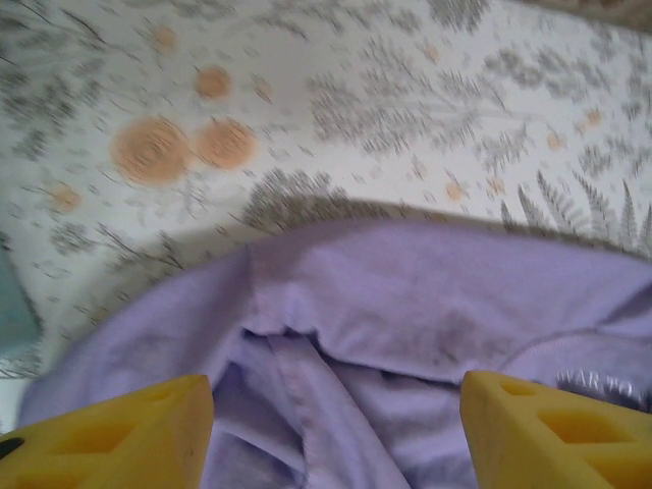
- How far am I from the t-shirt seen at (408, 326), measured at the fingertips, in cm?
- It's 15.2 cm.
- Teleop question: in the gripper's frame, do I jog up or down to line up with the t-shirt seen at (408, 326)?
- The gripper should go down.
